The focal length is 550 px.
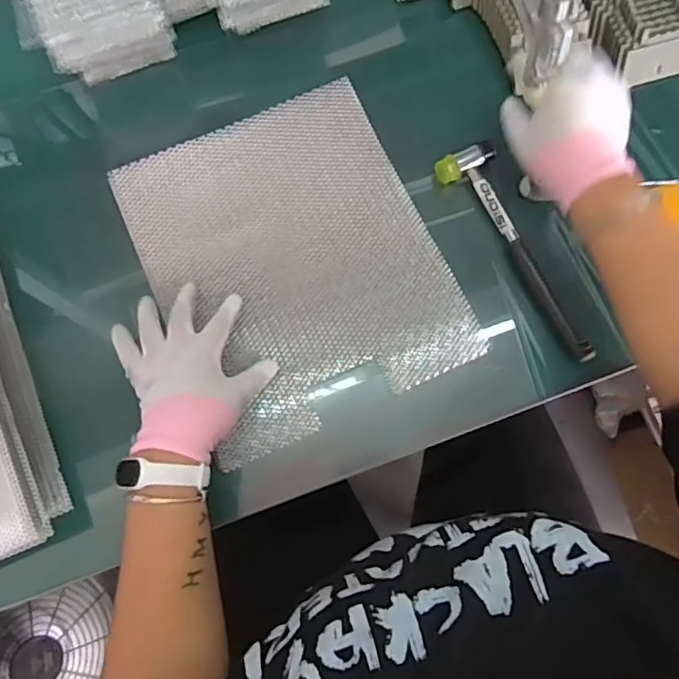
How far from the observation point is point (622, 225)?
45.6cm

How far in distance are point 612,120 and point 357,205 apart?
0.241m

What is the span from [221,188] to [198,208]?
0.108 feet

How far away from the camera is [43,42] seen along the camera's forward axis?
0.521m

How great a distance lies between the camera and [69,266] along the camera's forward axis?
2.969 feet

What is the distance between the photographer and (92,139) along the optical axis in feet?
3.029

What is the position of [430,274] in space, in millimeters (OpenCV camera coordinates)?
(90, -64, 547)

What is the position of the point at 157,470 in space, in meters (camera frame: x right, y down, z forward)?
(-0.137, 0.099, 0.418)

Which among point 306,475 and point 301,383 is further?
point 306,475

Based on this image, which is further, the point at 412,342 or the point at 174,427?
the point at 412,342

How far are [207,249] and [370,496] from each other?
794 mm

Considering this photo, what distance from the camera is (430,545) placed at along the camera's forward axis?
35.2 cm

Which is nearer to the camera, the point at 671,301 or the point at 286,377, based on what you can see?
the point at 671,301

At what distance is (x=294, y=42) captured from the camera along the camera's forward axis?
2.257 feet

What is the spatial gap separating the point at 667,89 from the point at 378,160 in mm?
404

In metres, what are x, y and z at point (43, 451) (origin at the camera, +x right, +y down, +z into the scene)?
(-0.275, 0.104, 0.514)

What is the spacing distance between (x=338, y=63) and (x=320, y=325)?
38.3cm

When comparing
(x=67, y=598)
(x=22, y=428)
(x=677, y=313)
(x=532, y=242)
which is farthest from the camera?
(x=67, y=598)

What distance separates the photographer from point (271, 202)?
22.65 inches

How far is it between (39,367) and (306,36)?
616 mm

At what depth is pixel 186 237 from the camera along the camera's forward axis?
1.843 feet

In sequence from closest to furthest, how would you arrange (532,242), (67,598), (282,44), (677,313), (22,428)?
1. (677,313)
2. (22,428)
3. (532,242)
4. (282,44)
5. (67,598)

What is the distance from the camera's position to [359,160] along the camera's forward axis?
578 mm
